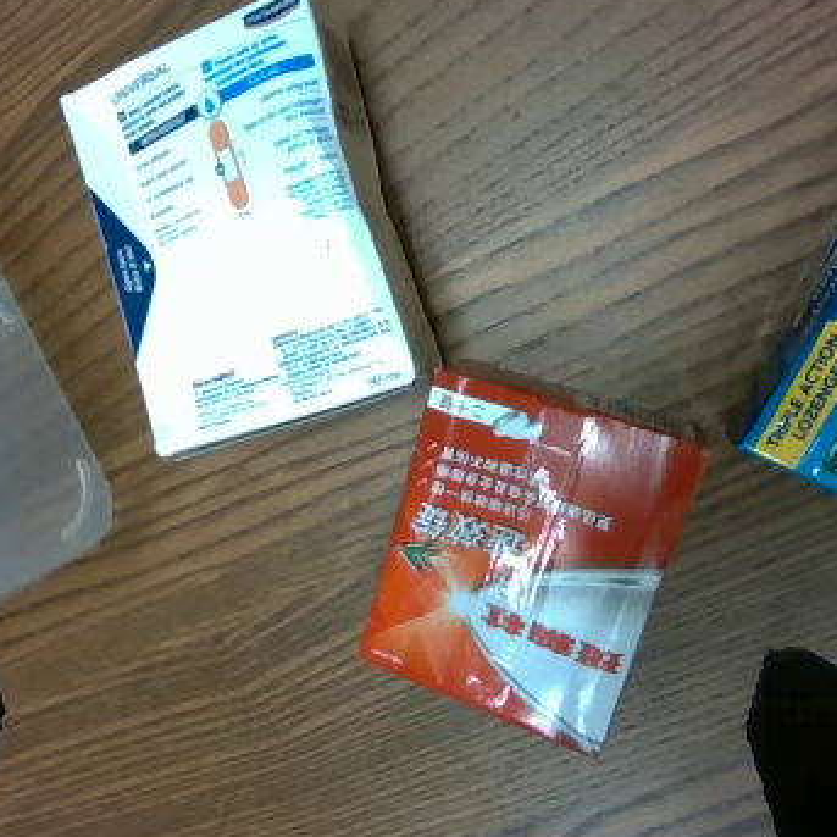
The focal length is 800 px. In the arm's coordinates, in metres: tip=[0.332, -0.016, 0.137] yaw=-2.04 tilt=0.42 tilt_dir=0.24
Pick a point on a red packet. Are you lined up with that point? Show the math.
Red packet: pixel (552, 489)
Spot straight below the gripper: (491, 486)
Error right in the picture ~ 0.015 m
Error up in the picture ~ 0.001 m
Picture right, in the arm's axes = (cos(yaw), sin(yaw)) = (cos(-2.04), sin(-2.04)) = (-0.452, -0.892)
Picture up, in the arm's axes = (-sin(yaw), cos(yaw)) = (0.892, -0.452)
Move = error right * picture right + error up * picture up = 0.015 * (-0.452, -0.892) + 0.001 * (0.892, -0.452) = (-0.006, -0.014) m
New position = tip + move = (0.332, -0.016) + (-0.006, -0.014) = (0.326, -0.030) m
Length of the move = sqrt((-0.006)**2 + (-0.014)**2) = 0.015 m
Lined up (within 0.02 m)? 0.015 < 0.02, so yes
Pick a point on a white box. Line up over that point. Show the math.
White box: pixel (220, 135)
Spot straight below the gripper: (491, 486)
Error right in the picture ~ -0.073 m
Error up in the picture ~ 0.092 m
Picture right, in the arm's axes = (cos(yaw), sin(yaw)) = (cos(-2.04), sin(-2.04)) = (-0.452, -0.892)
Picture up, in the arm's axes = (-sin(yaw), cos(yaw)) = (0.892, -0.452)
Move = error right * picture right + error up * picture up = -0.073 * (-0.452, -0.892) + 0.092 * (0.892, -0.452) = (0.115, 0.024) m
New position = tip + move = (0.332, -0.016) + (0.115, 0.024) = (0.447, 0.008) m
Length of the move = sqrt(0.115**2 + 0.024**2) = 0.117 m
Lined up before the move (within 0.02 m)? 0.117 >= 0.02, so no
